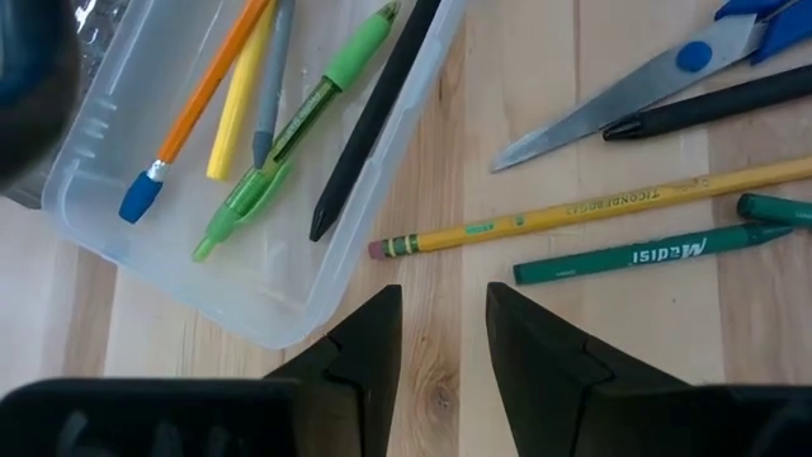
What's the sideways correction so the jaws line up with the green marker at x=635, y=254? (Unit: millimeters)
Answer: Best guess: 68 millimeters to the right.
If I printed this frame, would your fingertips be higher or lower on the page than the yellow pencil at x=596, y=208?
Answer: The fingertips are lower in the frame.
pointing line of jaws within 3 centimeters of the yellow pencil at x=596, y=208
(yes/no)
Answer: No.
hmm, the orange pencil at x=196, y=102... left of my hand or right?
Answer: Left, I think.
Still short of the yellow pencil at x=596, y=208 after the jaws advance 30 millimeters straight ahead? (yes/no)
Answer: Yes.
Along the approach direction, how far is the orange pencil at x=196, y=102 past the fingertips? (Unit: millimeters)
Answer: I'd say 98 millimeters.
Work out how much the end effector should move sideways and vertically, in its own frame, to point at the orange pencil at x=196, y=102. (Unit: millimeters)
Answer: The gripper should go 108 millimeters to the left and 48 millimeters up.
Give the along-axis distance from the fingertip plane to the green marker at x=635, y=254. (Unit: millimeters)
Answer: The green marker at x=635, y=254: 35 millimeters.
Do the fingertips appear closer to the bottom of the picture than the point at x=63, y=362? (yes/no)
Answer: No.
